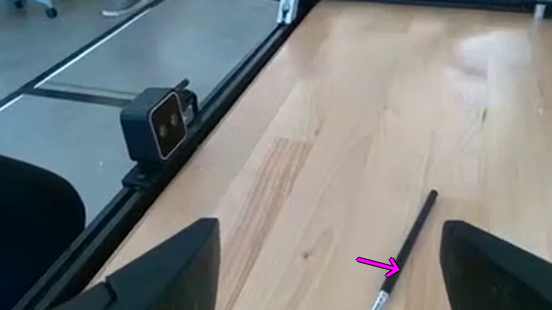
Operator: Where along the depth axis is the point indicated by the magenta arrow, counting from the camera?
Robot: That's 30.3 centimeters.
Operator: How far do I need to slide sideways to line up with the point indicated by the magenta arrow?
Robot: I'd say 5.6 centimeters right.
